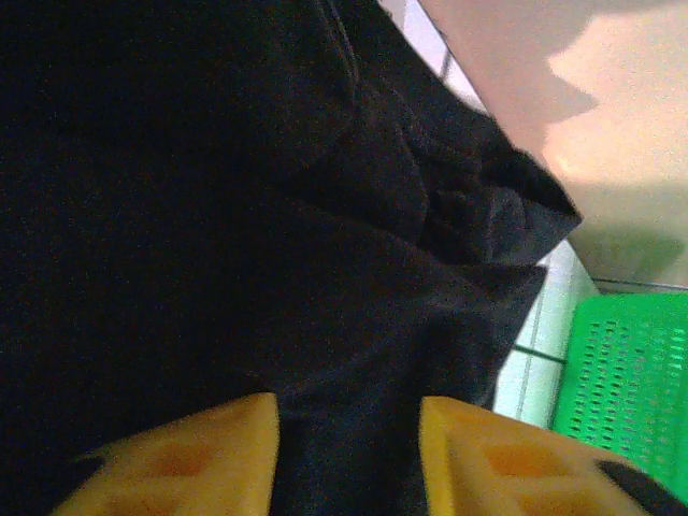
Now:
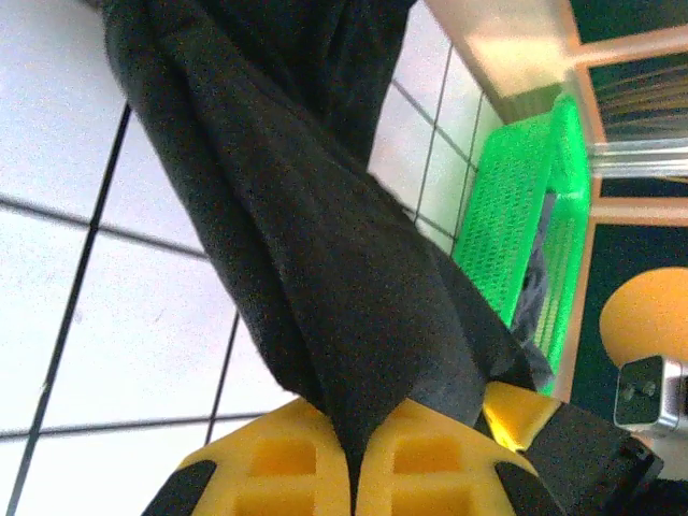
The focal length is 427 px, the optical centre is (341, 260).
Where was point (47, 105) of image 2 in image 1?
out of view
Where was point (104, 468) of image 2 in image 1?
out of view
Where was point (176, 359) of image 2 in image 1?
out of view
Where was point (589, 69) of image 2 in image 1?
out of view
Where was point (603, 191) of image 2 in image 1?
out of view
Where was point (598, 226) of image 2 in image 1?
out of view
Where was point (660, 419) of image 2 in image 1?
out of view
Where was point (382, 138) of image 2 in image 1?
hidden
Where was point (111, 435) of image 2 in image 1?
out of view
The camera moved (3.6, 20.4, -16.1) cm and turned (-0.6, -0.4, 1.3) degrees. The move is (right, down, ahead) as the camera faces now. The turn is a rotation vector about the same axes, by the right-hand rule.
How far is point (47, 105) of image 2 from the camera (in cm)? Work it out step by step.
Same point in image 1: out of view, so can't triangulate
Depth by eye: about 18.7 cm
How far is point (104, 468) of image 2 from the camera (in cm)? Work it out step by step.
Same point in image 1: out of view, so can't triangulate
Depth by eye: about 22.2 cm
